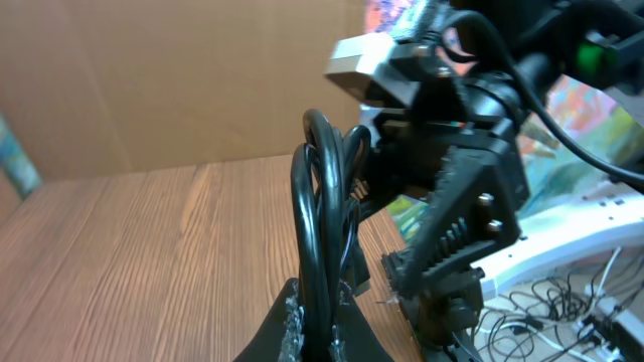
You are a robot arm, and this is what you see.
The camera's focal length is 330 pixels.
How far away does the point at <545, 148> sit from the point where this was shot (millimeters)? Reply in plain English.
The point at <545, 148> has a depth from the camera of 1088 mm.

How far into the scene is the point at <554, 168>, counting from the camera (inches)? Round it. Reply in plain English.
In camera coordinates, the point at <554, 168> has a depth of 45 in.

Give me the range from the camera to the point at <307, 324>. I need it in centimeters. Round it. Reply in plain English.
From the lens, the point at <307, 324> is about 8 cm away.

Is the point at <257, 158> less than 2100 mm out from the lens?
yes

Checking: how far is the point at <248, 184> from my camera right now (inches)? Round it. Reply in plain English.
The point at <248, 184> appears at a camera distance of 31 in.

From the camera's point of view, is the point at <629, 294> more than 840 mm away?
yes

